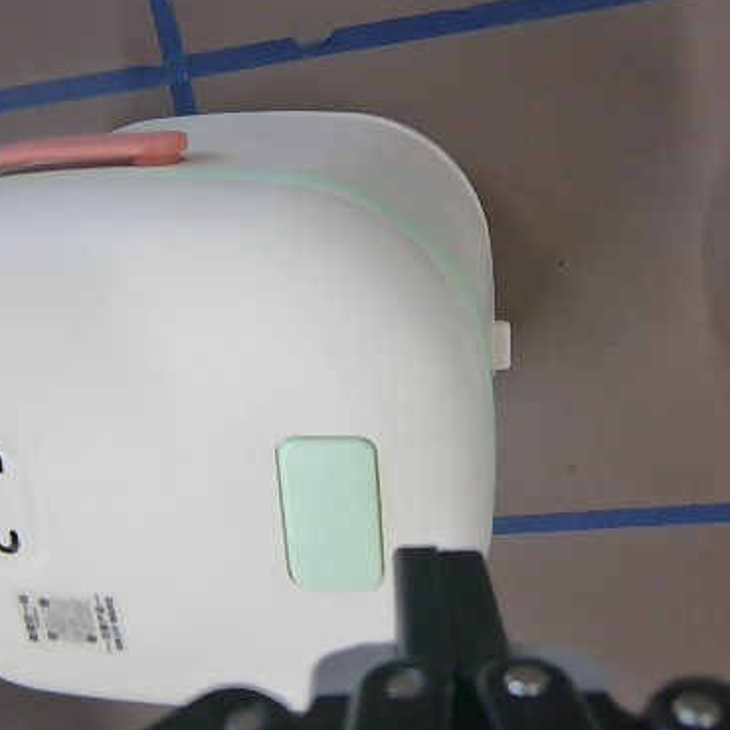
The button located at (x=329, y=473) is how far from the camera? Report lengths in centimetres. Round it. Roughly 23 cm.
